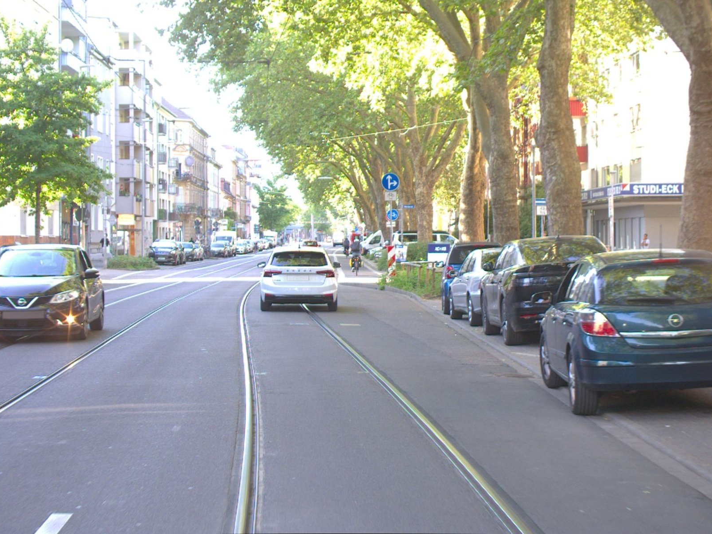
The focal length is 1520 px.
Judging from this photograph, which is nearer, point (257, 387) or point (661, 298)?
point (661, 298)

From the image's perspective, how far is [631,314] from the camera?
1300 centimetres

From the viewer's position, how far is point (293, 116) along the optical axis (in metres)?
77.0

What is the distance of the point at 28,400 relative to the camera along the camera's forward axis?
1510cm

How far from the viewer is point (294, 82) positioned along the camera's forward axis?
79.7m

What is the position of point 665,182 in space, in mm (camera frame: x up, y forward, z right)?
(4185, 75859, 15386)

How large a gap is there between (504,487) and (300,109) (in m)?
68.2

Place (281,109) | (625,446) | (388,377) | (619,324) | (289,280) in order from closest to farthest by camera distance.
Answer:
(625,446)
(619,324)
(388,377)
(289,280)
(281,109)

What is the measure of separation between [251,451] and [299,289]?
21.4 meters

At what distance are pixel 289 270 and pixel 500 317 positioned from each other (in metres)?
8.51

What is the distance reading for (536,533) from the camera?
26.9 ft

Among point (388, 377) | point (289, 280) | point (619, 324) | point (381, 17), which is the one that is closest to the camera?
point (619, 324)

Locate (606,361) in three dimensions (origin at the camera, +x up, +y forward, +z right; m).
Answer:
(-0.80, 13.05, 2.14)

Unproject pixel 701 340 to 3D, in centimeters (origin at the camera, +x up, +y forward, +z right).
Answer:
(-62, 1298, 294)

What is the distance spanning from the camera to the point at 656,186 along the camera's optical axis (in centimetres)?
7420

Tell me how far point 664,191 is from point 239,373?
58.9 meters

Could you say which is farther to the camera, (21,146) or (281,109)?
(281,109)

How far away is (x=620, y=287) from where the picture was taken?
13.2m

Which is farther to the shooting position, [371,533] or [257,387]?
[257,387]

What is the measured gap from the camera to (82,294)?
23.8 meters

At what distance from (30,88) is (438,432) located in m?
49.8

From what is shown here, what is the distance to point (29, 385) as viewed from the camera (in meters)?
16.6

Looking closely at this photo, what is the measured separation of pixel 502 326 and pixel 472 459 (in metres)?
14.4
